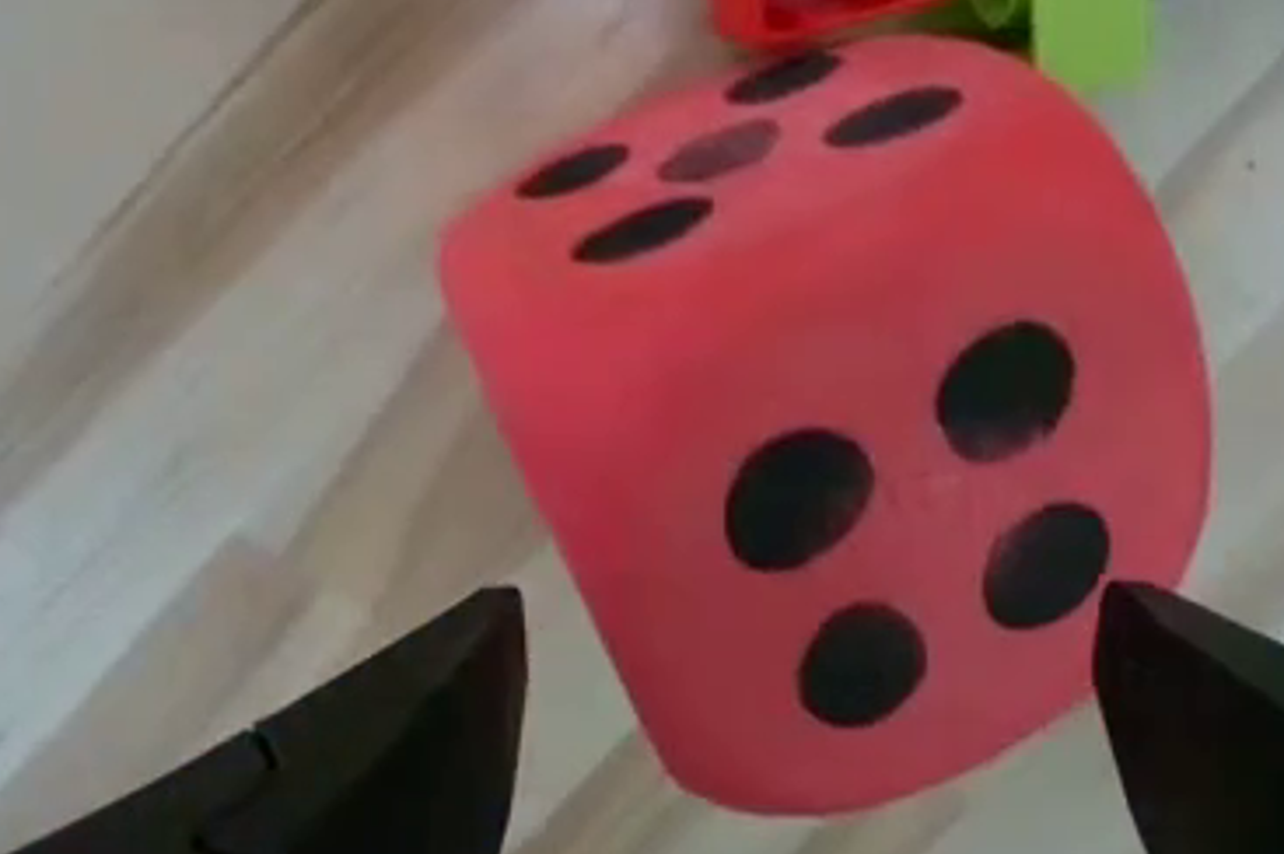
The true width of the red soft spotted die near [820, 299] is 72 mm.
